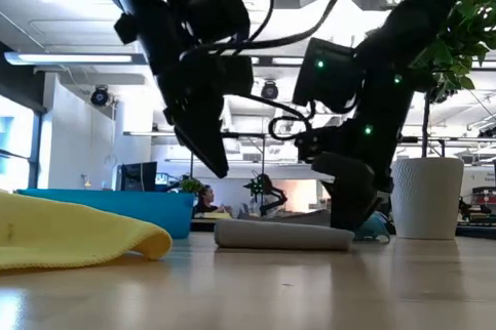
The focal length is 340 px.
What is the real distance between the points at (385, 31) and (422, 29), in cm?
4.0
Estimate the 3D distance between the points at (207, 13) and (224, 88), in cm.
8.4
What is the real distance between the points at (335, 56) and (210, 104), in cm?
14.7
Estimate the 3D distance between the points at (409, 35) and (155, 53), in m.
0.275
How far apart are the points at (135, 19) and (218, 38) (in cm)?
9.7
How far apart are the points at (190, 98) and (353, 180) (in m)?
0.180
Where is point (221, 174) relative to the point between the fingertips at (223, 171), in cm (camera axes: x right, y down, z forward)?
-0.4, 0.3, 1.4
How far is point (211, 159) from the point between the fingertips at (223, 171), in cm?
2.8
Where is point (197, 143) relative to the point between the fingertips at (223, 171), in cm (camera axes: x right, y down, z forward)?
-2.5, -2.9, -2.8
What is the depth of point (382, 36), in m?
0.354
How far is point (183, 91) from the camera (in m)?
0.368
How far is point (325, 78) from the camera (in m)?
0.364
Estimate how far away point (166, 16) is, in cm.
38.0
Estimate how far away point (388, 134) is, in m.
0.359
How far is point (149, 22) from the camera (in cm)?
37.7
